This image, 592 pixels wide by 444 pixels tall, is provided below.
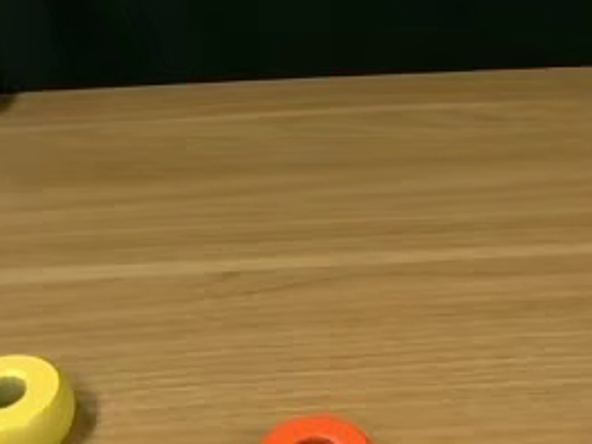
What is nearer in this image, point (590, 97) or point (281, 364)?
point (281, 364)

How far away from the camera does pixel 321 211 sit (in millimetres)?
458

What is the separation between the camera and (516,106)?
1.841ft

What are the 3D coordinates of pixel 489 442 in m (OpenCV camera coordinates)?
(0.070, 0.080, 0.308)

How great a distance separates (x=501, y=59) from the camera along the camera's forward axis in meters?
0.68

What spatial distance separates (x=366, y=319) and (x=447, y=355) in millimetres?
42

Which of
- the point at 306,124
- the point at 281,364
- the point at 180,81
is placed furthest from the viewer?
the point at 180,81

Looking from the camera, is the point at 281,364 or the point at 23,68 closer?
the point at 281,364

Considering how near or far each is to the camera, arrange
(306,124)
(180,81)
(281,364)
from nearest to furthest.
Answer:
1. (281,364)
2. (306,124)
3. (180,81)

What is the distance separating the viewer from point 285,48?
688 millimetres

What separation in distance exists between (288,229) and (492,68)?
311 mm

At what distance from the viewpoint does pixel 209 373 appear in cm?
35.0

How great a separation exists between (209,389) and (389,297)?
0.313 ft

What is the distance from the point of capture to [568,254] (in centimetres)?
41.2

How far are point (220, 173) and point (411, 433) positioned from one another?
232mm

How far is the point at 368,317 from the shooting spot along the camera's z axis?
37.7cm

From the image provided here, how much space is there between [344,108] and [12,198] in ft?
0.70

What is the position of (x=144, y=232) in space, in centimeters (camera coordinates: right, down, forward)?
(-7.7, 0.6, 45.1)

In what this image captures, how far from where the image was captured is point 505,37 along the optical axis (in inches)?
26.49

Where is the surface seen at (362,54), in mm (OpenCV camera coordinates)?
(51, -127, 686)

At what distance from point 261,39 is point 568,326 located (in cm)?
39.6

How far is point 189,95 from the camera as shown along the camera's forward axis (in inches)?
23.86
